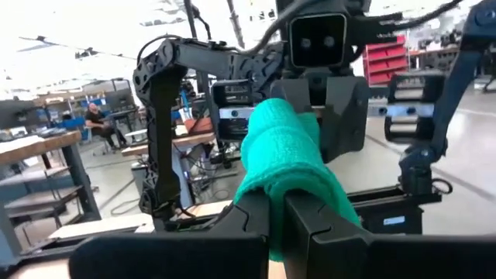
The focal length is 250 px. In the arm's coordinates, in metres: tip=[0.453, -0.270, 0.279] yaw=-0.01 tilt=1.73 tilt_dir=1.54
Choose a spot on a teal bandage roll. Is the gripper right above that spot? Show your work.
Teal bandage roll: at (281, 159)
Going straight down, the gripper lands: below the image
Gap right in the image: about 0.004 m
Gap up in the image: about -0.016 m (measured parallel to the ground, though from here the point appears above the landing spot)
Image right, in the arm's axes = (cos(yaw), sin(yaw)) = (cos(-0.01), sin(-0.01)) = (1.000, -0.010)
Image up, in the arm's axes = (-sin(yaw), cos(yaw)) = (0.010, 1.000)
Move = gap right * image right + gap up * image up = 0.004 * (1.000, -0.010) + (-0.016) * (0.010, 1.000) = (0.004, -0.016) m
Goal = tip + move = (0.453, -0.270) + (0.004, -0.016) = (0.457, -0.286) m
Distance to move = sqrt(0.004^2 + (-0.016)^2) = 0.016 m
Lined up (within 0.02 m)? 0.016 < 0.02, so yes
